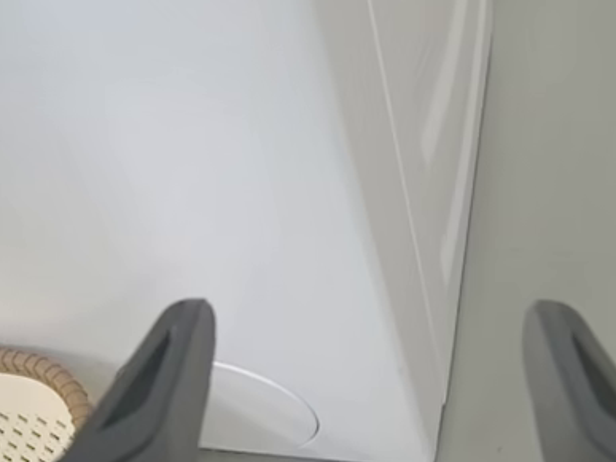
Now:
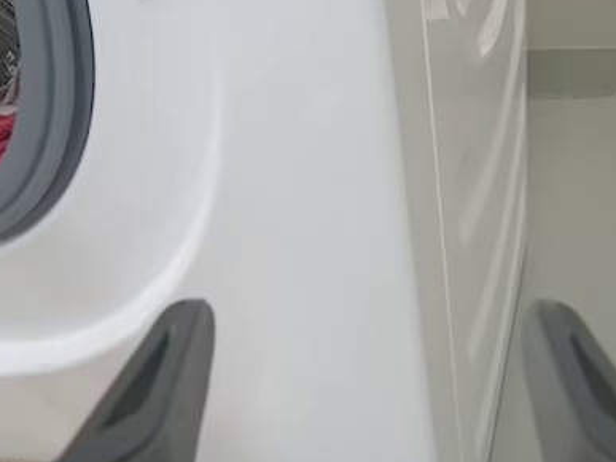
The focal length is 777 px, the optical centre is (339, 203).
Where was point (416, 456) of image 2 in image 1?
[357, 291]
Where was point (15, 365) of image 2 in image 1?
out of view
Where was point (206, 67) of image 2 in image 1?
out of view
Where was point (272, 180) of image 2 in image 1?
out of view
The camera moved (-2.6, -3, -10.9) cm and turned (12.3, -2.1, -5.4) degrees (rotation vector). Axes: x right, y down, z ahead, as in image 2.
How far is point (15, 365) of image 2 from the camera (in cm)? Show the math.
Same point in image 1: out of view, so can't triangulate
Estimated depth ~ 44.0 cm
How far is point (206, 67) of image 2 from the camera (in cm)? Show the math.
Same point in image 1: out of view, so can't triangulate
Estimated depth ~ 29.5 cm
